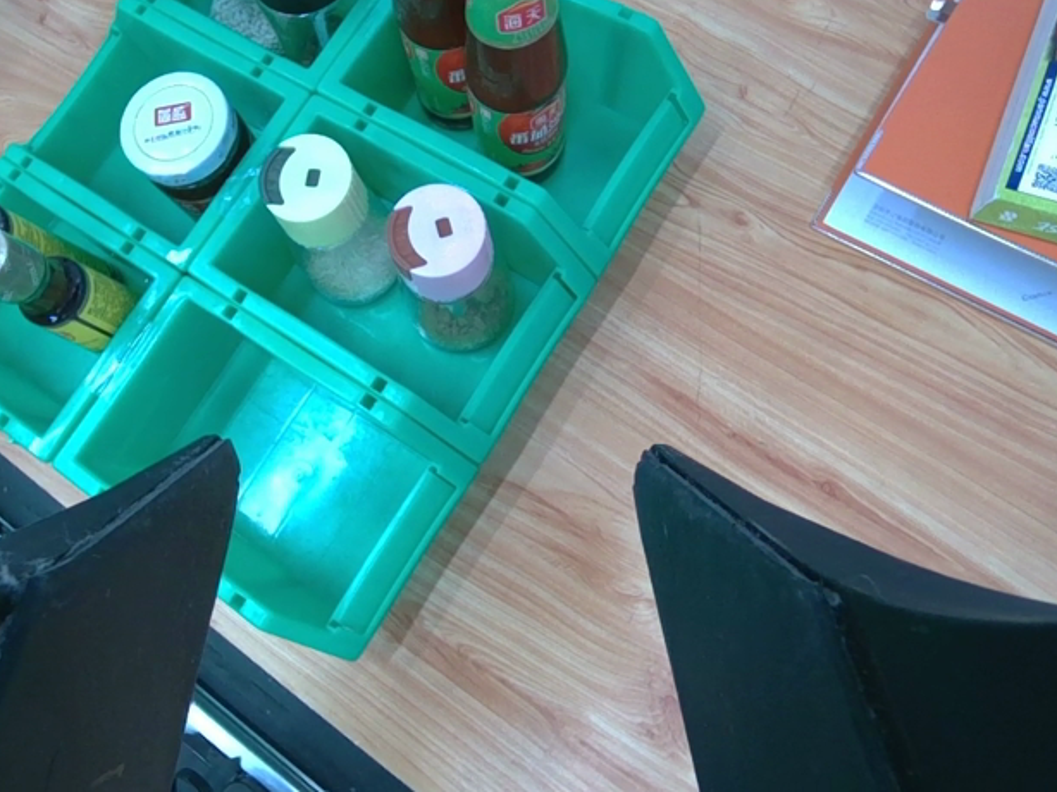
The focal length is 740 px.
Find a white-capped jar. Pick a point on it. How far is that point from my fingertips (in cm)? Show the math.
Where the fingertips would meet: at (433, 461), depth ~ 14.9 cm
White-capped jar: at (326, 210), depth ~ 35.3 cm
Ahead = object depth - fingertip depth = 35.3 - 14.9 = 20.4 cm
Right of the fingertips ~ -5.2 cm
Down from the fingertips ~ -9.5 cm
Straight-line distance = sqrt(ahead**2 + right**2 + down**2) = sqrt(20.4**2 + (-5.2)**2 + (-9.5)**2) = 23.1 cm
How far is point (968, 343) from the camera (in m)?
0.401
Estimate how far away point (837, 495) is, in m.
0.393
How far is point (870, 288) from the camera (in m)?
0.415
